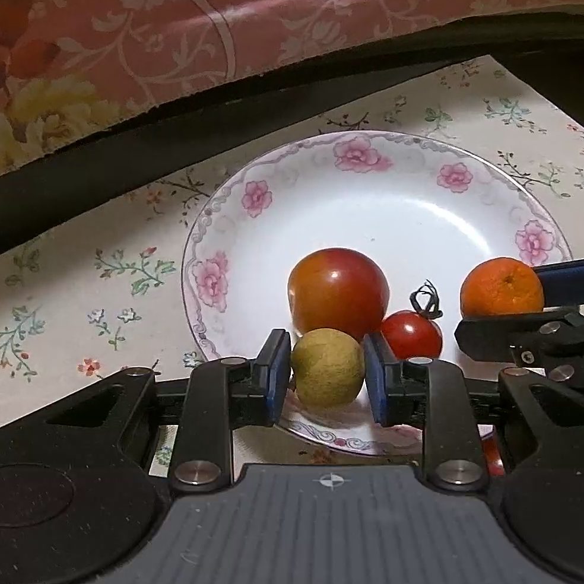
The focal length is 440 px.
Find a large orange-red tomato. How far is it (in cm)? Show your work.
Pixel: (337, 288)
Opposite edges: (288, 285), (388, 300)
Span in pixels = sqrt((388 - 288)^2 + (300 - 285)^2) = 101 px
Actual span ≈ 4.1 cm
Distance from the camera = focal length * actual span / span in pixels = 440 * 4.1 / 101 = 17.9 cm
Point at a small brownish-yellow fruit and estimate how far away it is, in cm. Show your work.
Pixel: (327, 362)
Opposite edges: (326, 328), (328, 407)
Span in pixels = sqrt((328 - 326)^2 + (407 - 328)^2) = 79 px
Actual span ≈ 2.7 cm
Distance from the camera = focal length * actual span / span in pixels = 440 * 2.7 / 79 = 15.0 cm
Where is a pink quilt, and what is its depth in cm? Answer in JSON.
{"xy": [93, 31], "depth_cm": 19.2}
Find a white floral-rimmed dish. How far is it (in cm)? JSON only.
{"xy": [426, 208], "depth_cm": 24.7}
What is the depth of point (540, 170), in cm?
28.8
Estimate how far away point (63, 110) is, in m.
0.201
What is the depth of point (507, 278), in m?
0.162
